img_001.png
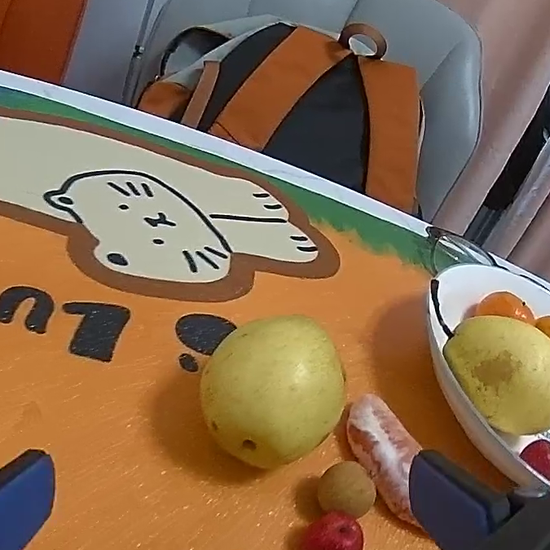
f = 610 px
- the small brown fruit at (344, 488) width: 1 inch
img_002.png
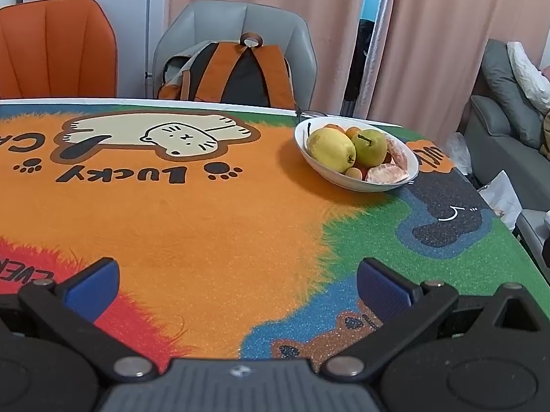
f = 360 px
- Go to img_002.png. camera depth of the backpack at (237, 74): 37 inches
